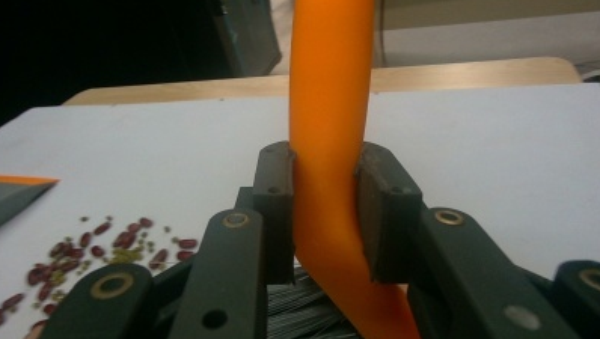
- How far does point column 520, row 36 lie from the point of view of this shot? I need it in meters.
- The estimated depth of point column 520, row 36 from the camera is 1.256 m.
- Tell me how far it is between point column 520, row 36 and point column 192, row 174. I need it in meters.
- Point column 520, row 36 and point column 192, row 174 sit about 1.427 m from each other.
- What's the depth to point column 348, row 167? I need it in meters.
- The camera's distance to point column 348, row 167 comes out to 0.092 m.
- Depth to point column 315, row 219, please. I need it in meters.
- The estimated depth of point column 315, row 219 from the camera is 0.093 m.
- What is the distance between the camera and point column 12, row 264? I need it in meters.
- The estimated depth of point column 12, row 264 from the camera is 0.281 m.
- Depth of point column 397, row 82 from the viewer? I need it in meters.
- Relative to the camera, point column 397, row 82 sits at a depth of 0.407 m.
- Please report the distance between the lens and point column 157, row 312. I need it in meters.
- Looking through the camera, point column 157, row 312 is about 0.062 m away.
